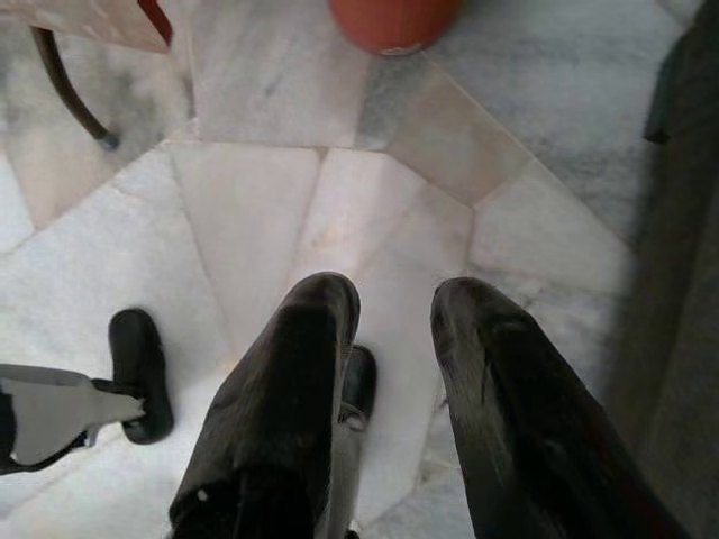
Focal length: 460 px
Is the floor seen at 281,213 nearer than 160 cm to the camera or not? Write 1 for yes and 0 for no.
1

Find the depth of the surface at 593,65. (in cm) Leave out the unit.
64.8

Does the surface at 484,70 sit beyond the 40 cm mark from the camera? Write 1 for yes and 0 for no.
1

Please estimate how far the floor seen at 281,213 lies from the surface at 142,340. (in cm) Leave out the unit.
26.5

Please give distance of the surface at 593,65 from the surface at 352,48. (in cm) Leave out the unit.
35.0

